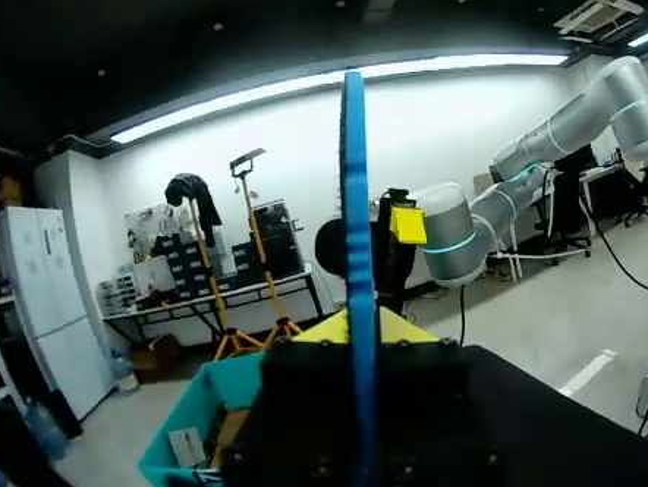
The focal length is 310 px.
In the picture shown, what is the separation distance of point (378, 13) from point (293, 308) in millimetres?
3221

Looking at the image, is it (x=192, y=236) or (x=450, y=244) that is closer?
(x=450, y=244)

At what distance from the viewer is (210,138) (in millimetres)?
3065

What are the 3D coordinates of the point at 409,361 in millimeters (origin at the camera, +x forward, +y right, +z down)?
(78, 22, 33)

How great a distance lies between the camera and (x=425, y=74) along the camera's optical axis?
3051 millimetres

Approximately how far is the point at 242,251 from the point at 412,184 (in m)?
1.864

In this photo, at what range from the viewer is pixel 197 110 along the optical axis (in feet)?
9.184

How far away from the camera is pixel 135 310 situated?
2.828 meters

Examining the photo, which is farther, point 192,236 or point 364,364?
point 192,236

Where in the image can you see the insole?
(356, 297)

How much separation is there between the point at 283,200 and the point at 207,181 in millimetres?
871

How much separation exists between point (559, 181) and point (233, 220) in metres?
3.359

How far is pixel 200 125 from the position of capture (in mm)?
3060

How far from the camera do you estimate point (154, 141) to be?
3.081 m

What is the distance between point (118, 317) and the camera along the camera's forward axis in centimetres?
274.6

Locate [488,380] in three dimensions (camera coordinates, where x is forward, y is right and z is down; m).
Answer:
(0.542, 0.333, 0.305)

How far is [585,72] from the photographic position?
9.786ft

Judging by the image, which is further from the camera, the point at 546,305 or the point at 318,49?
the point at 318,49
